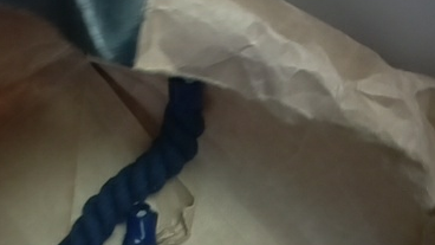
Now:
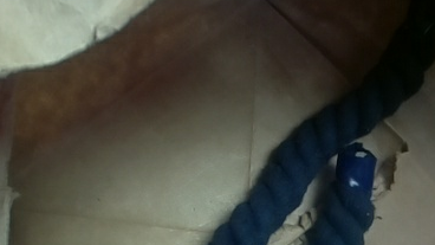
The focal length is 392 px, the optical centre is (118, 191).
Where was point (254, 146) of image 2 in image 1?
[75, 199]
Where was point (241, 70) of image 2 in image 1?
[68, 130]
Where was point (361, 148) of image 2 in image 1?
[146, 206]
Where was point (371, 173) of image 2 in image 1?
[152, 228]
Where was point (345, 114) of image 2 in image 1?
[136, 176]
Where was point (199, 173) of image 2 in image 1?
[27, 223]
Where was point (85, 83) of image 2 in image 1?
out of view
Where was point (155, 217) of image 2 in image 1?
out of view
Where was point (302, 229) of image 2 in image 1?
out of view
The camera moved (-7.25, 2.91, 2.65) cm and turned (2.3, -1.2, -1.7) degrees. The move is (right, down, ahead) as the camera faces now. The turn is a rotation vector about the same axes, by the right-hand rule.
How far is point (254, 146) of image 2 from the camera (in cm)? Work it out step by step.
Same point in image 1: (75, 199)
Lens distortion: small
With the camera's turn undone = (75, 199) rotated by (-2.3, 1.2, 1.7) degrees = (83, 214)
Parallax in x = 83 - 254 = -171 px
Pixels from centre = 83 - 118 = -35 px
Depth = (focal length * move right - pixels from centre * move ahead) / parallax = (392 * (-7.25) - (-35) * 2.65) / (-171) = (-2842 - (-92.75)) / (-171) = -2749.25 / (-171) = 16.1 cm
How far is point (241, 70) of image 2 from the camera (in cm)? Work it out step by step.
Same point in image 1: (68, 130)
Lens distortion: small
With the camera's turn undone = (68, 130) rotated by (-2.3, 1.2, 1.7) degrees = (78, 145)
Parallax in x = 78 - 241 = -163 px
Pixels from centre = 78 - 118 = -40 px
Depth = (focal length * move right - pixels from centre * move ahead) / parallax = (392 * (-7.25) - (-40) * 2.65) / (-163) = (-2842 - (-106)) / (-163) = -2736 / (-163) = 16.8 cm
